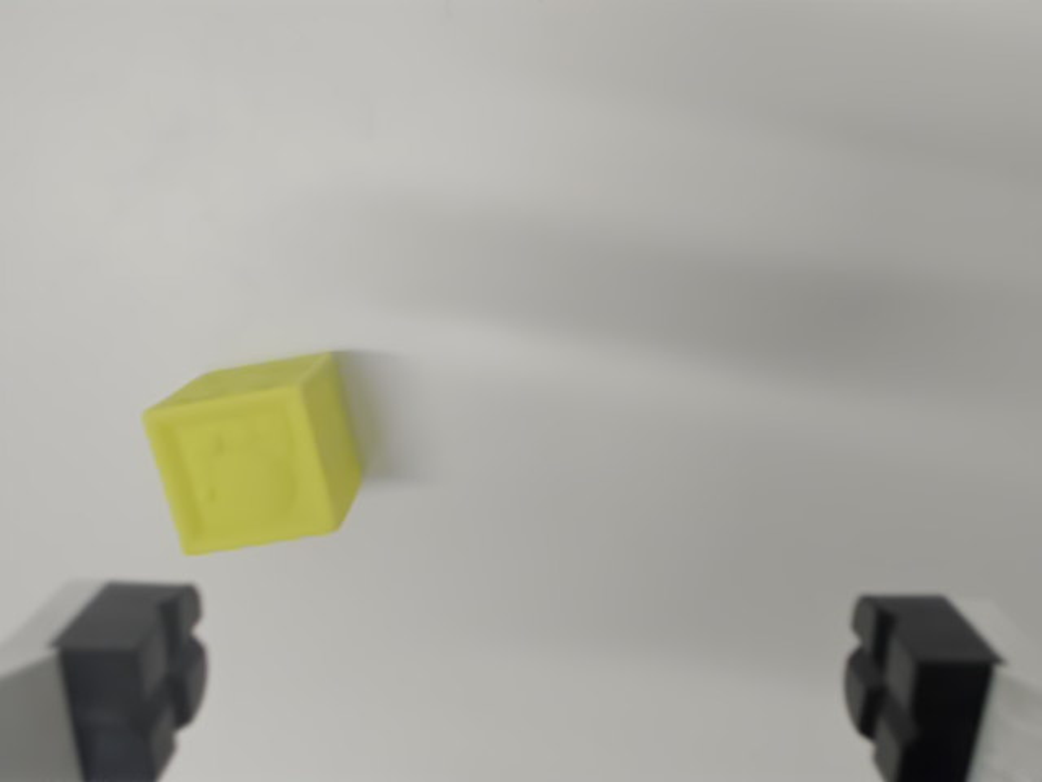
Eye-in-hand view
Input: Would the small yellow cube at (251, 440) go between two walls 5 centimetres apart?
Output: no
